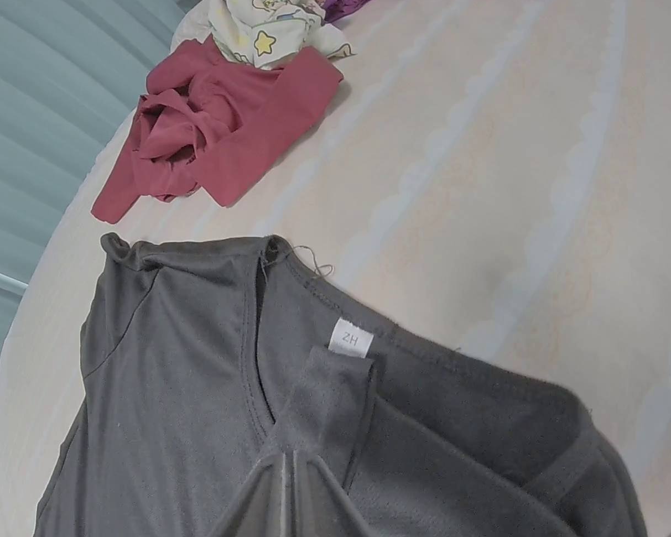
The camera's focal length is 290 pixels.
the camera and the spot at pixel (24,248) more than 600 millimeters apart?
yes
What depth would a depth sensor at the camera report for the spot at pixel (311,275)? Reply in plain English.
Close to 155 millimeters.
Please determine how far apart the spot at pixel (427,368) and the spot at pixel (311,275) are. Reply in plain English.
About 76 millimeters, straight-line.
Which of these is closer to the viewer: the spot at pixel (61,87) or the spot at pixel (427,368)? Reply in plain English.
The spot at pixel (427,368) is closer.
distance from the spot at pixel (193,119) to the spot at pixel (24,248)? Reply in plain English.
Looks like 1532 millimeters.
What's the depth of the spot at pixel (331,329) in this frame? Reply in plain English.
That's 138 millimeters.
Say the depth of the spot at pixel (193,119). Reply in plain English.
It's 213 millimeters away.
